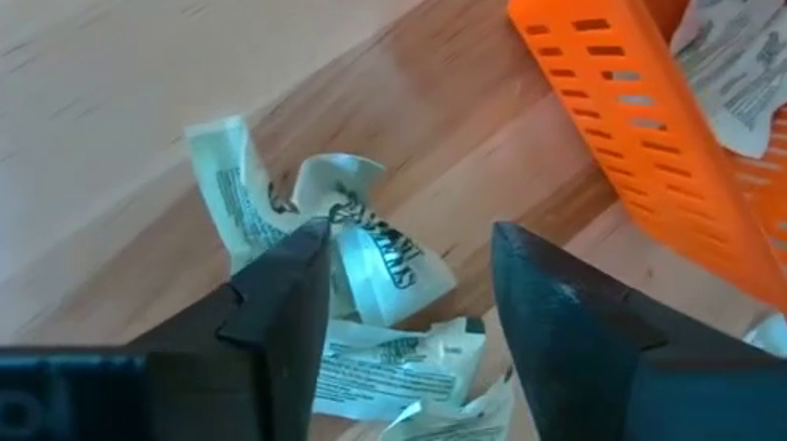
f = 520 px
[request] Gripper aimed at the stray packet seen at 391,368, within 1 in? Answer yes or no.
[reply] no
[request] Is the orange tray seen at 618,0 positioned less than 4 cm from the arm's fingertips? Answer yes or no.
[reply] no
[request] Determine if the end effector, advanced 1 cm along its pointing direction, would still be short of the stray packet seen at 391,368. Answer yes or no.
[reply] yes
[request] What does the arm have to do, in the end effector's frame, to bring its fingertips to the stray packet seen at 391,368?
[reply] left by 0.2 in, down by 2.0 in, forward by 0.8 in
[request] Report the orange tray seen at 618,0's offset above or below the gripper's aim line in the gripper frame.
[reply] up by 2.0 in
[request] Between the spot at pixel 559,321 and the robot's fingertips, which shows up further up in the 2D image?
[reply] the robot's fingertips
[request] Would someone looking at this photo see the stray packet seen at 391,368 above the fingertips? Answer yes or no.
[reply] no
